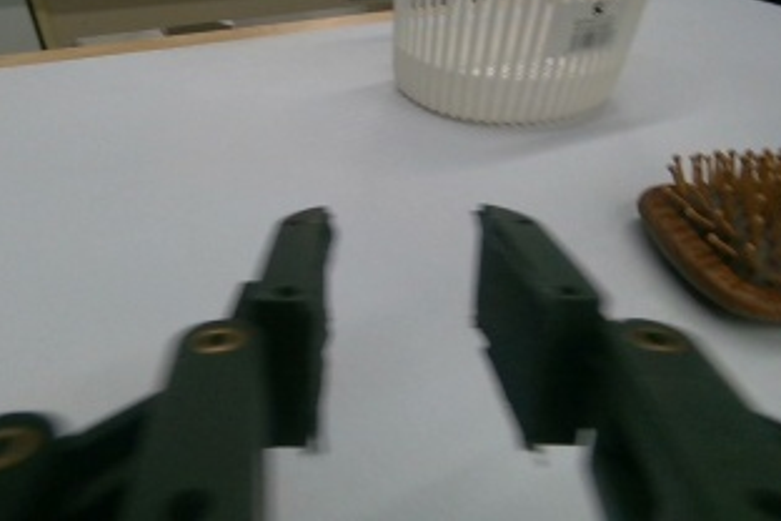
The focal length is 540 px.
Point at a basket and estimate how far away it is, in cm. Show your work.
Pixel: (524, 26)
Edges: (394, 22), (639, 22)
Apparent size = 639 - 394 = 245 px
True size ~ 13.8 cm
Distance from the camera = focal length * true size / apparent size = 540 * 13.8 / 245 = 30.4 cm
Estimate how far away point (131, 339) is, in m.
0.18
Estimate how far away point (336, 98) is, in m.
0.35
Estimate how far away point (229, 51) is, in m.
0.41
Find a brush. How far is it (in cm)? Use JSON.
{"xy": [777, 231], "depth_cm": 19.7}
